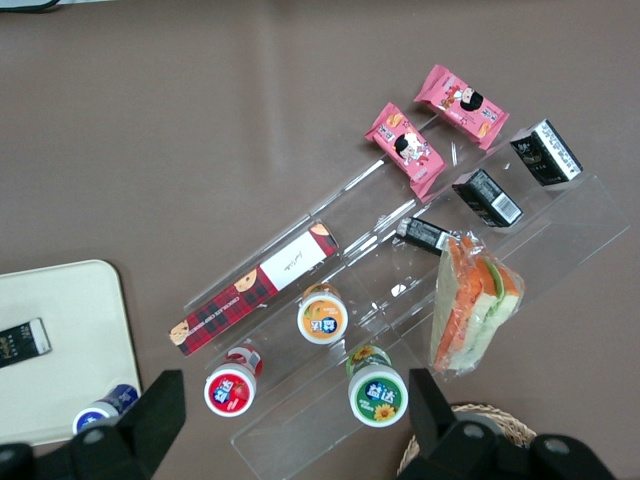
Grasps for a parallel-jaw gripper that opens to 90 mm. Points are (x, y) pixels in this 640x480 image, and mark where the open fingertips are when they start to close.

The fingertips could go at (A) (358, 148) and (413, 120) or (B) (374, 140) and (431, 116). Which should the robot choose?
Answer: A

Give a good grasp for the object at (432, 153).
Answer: [[386, 172], [421, 130]]

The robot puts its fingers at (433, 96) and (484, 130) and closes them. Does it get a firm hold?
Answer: No

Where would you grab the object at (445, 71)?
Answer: [[440, 137], [477, 88]]

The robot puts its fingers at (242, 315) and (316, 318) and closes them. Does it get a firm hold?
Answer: No

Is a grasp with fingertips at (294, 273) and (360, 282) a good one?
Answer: No

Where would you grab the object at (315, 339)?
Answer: [[291, 312], [354, 313]]

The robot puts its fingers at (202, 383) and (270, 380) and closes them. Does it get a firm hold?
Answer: Yes

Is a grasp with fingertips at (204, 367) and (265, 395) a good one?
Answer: Yes

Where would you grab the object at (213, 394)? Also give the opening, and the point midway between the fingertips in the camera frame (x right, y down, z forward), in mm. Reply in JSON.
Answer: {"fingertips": [[205, 365], [264, 397]], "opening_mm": 77, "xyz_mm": [-104, 164, 447]}

